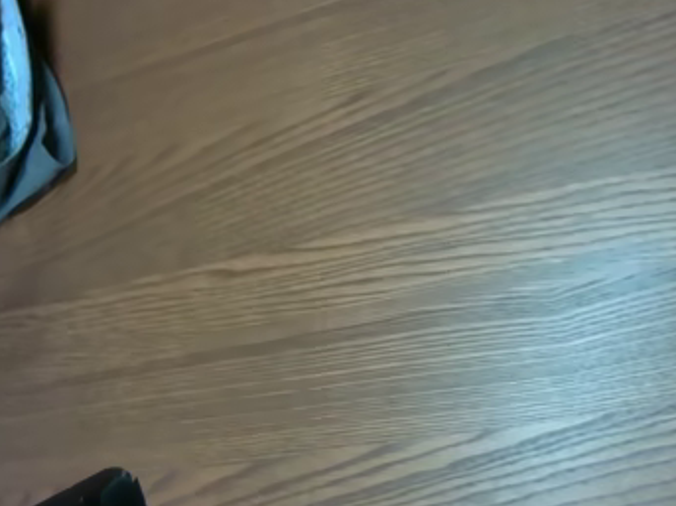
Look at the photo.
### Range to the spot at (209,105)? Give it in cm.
60.2 centimeters

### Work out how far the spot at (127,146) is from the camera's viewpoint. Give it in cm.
63.1 centimeters

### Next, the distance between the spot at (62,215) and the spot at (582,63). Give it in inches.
19.1 inches

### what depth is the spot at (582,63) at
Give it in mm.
464 millimeters

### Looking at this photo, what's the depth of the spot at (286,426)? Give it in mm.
493 millimeters

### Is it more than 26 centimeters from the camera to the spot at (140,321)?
Yep

